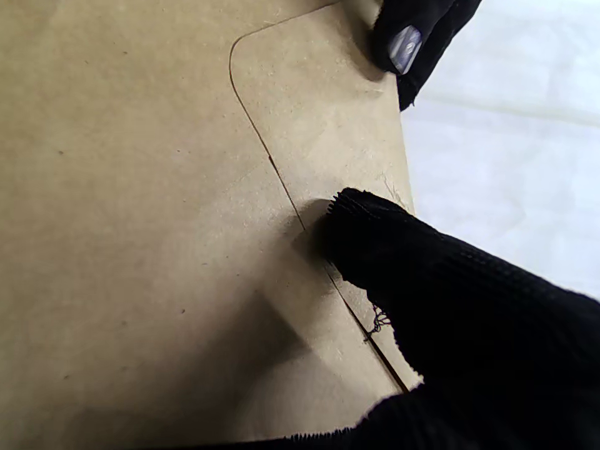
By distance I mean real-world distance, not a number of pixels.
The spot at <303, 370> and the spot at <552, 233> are 0.577 metres apart.
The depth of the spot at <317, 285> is 0.112 metres.
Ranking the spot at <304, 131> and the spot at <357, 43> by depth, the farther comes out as the spot at <357, 43>.
